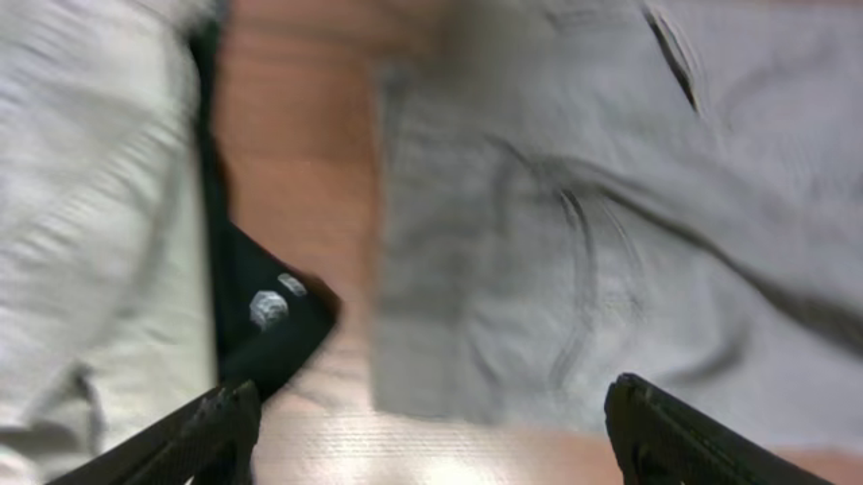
1. What direction, left or right, puts the gripper in line with the grey cloth located at column 625, row 236?
Right
2. What's the camera's distance to the grey cloth located at column 625, row 236?
234 millimeters
